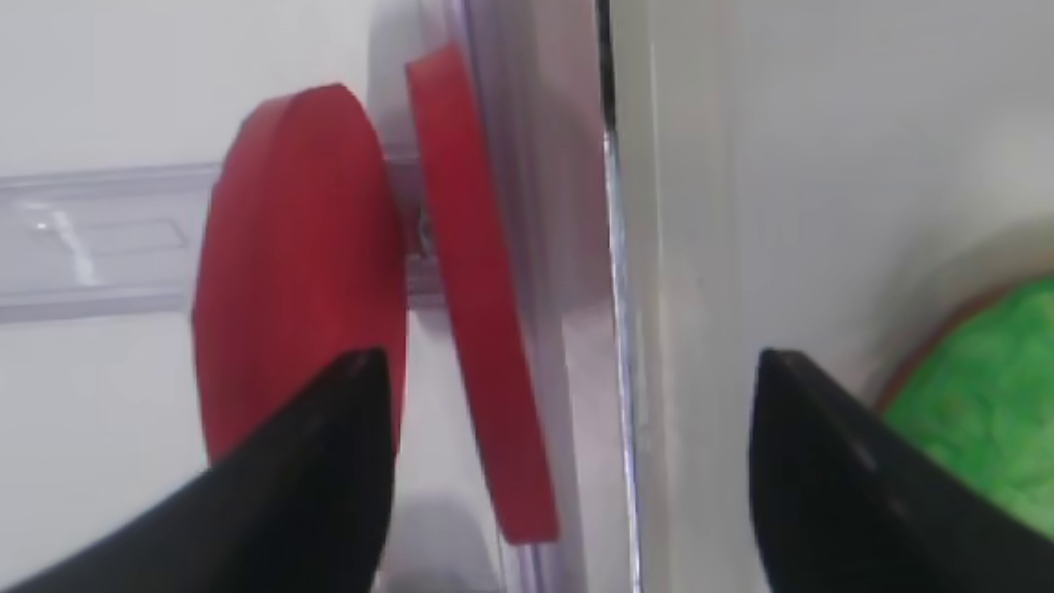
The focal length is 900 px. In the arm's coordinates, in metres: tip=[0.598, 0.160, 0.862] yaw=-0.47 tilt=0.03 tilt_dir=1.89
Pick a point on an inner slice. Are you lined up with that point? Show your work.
Inner slice: pixel (483, 311)
Spot straight below the gripper: (576, 183)
Error right in the image ≈ -0.011 m
Error up in the image ≈ 0.013 m, ignoring height (the point only appears below the landing spot because of the viewpoint)
Image right, in the arm's axes = (cos(yaw), sin(yaw)) = (cos(-0.47), sin(-0.47)) = (0.892, -0.453)
Image up, in the arm's axes = (-sin(yaw), cos(yaw)) = (0.453, 0.892)
Move = error right * image right + error up * image up = -0.011 * (0.892, -0.453) + 0.013 * (0.453, 0.892) = (-0.004, 0.017) m
New position = tip + move = (0.598, 0.160) + (-0.004, 0.017) = (0.594, 0.177) m
Length of the move = sqrt((-0.004)^2 + 0.017^2) = 0.017 m
Lined up (within 0.02 m)? 0.017 < 0.02, so yes
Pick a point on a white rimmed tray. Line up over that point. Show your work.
White rimmed tray: pixel (750, 54)
Spot straight below the gripper: (576, 183)
Error right in the image ≈ 0.035 m
Error up in the image ≈ 0.028 m
Image right, in the arm's axes = (cos(yaw), sin(yaw)) = (cos(-0.47), sin(-0.47)) = (0.892, -0.453)
Image up, in the arm's axes = (-sin(yaw), cos(yaw)) = (0.453, 0.892)
Move = error right * image right + error up * image up = 0.035 * (0.892, -0.453) + 0.028 * (0.453, 0.892) = (0.044, 0.009) m
New position = tip + move = (0.598, 0.160) + (0.044, 0.009) = (0.642, 0.169) m
Length of the move = sqrt(0.044^2 + 0.009^2) = 0.045 m
Lined up before moving (within 0.02 m)? 0.045 >= 0.02, so no
